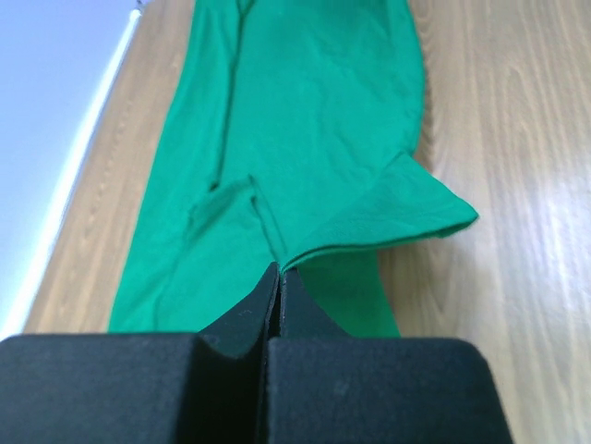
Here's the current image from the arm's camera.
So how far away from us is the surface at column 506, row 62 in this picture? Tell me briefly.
I'd estimate 34.7 centimeters.
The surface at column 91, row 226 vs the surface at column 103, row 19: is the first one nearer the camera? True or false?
true
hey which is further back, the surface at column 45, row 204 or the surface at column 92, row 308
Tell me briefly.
That's the surface at column 45, row 204.
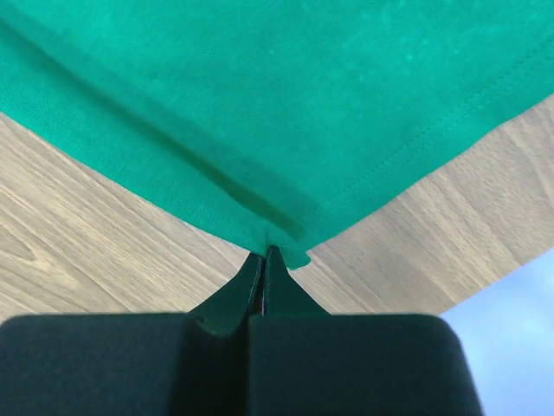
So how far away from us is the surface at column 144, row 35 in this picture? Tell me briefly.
I'd estimate 14.4 centimeters.
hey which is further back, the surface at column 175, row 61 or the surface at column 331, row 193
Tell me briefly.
That's the surface at column 331, row 193.
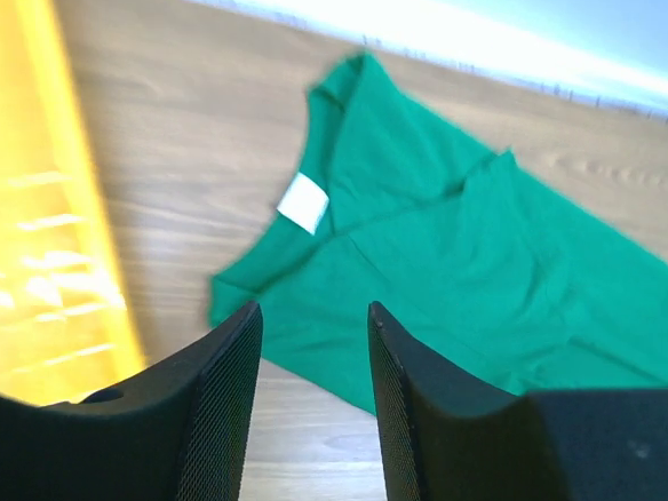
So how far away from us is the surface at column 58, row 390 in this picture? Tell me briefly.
I'd estimate 27.1 centimeters.
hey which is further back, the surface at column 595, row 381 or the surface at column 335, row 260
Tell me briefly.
That's the surface at column 595, row 381.
